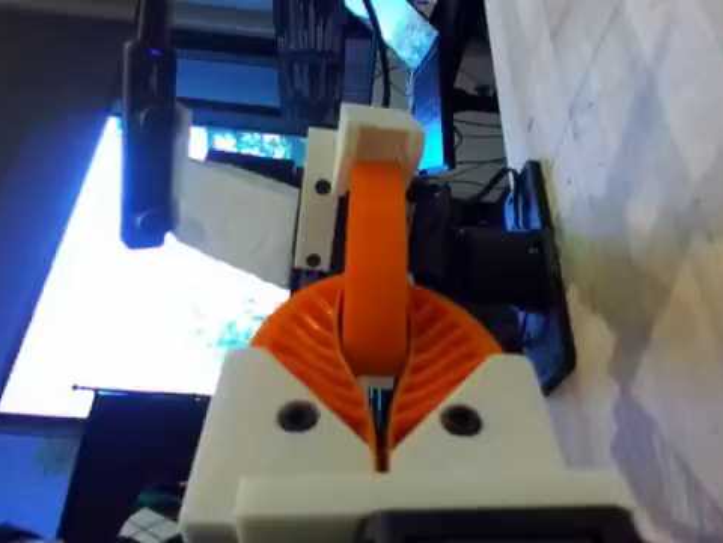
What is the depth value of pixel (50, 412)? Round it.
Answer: 2.28 m.
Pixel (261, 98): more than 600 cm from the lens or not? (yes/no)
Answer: No.
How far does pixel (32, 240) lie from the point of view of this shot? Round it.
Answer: 2.48 m.
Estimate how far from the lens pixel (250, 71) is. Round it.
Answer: 3.03 m.
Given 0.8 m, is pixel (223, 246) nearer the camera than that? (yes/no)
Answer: Yes.
